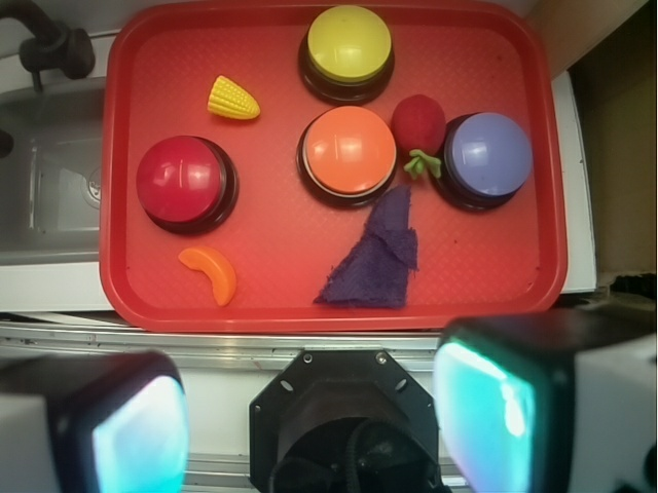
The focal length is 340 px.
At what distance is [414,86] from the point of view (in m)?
0.31

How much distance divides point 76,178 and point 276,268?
25.9cm

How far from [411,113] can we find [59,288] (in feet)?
1.14

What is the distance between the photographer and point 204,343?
0.29m

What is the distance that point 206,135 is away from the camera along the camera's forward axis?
0.30 metres

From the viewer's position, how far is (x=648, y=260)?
258mm

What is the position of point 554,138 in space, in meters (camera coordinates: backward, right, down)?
(-0.288, 0.217, -0.102)

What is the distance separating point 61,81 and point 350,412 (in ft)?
1.30

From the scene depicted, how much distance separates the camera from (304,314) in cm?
28.7

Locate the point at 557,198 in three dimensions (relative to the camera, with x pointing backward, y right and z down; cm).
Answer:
(-28.3, 21.4, -4.6)

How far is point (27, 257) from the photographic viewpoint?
302 mm

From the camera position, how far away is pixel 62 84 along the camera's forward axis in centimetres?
31.0

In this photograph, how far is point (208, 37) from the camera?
0.31 m

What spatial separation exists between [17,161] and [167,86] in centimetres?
20.4

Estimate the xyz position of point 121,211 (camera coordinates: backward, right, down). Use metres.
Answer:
(-0.295, -0.169, -0.036)

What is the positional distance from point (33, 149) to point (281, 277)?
1.070 ft

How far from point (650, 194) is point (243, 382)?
14.98 inches

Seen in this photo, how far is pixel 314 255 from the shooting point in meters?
0.30
